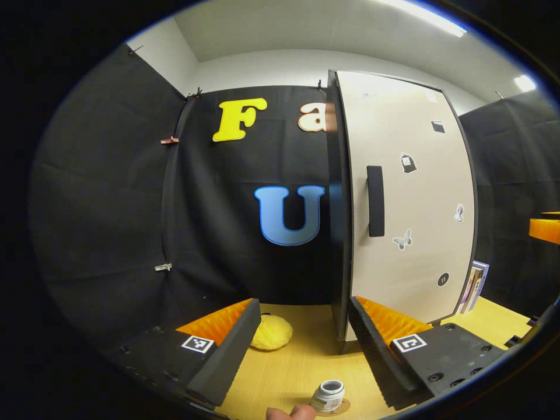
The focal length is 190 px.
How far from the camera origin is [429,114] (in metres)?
0.30

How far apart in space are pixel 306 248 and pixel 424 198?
22.71 inches

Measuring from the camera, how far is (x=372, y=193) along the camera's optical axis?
12.35 inches

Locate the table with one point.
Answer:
(293, 368)

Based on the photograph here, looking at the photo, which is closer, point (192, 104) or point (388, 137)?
point (388, 137)

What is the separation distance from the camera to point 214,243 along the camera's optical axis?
0.84 meters

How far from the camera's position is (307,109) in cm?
83.1

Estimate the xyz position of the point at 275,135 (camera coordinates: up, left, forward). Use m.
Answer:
(0.404, 0.032, 0.830)

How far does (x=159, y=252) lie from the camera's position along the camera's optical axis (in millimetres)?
735

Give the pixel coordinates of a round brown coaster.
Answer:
[341,408]

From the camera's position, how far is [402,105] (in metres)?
0.31

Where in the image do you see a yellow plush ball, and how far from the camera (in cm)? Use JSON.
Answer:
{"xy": [272, 332], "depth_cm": 45.2}

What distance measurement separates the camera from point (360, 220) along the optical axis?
326 mm

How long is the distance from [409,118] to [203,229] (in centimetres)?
92.0

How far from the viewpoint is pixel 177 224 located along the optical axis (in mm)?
816

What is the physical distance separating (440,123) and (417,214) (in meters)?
0.30

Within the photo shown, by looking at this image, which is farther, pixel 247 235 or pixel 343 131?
pixel 247 235

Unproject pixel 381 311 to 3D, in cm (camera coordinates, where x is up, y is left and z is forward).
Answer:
(-8.5, -7.1, 10.2)

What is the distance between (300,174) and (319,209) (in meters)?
0.20

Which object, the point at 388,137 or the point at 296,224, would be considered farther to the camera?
the point at 296,224
